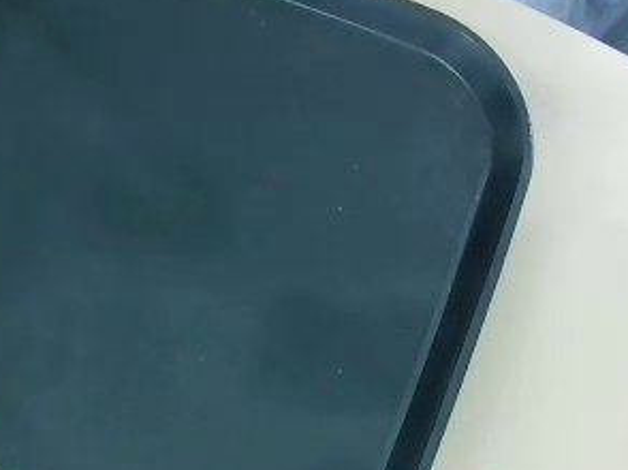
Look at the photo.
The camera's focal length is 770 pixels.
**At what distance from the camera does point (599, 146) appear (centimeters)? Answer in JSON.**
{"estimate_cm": 33.2}

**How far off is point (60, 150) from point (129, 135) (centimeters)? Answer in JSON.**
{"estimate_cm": 2.9}

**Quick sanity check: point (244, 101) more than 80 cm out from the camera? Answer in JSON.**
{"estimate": false}

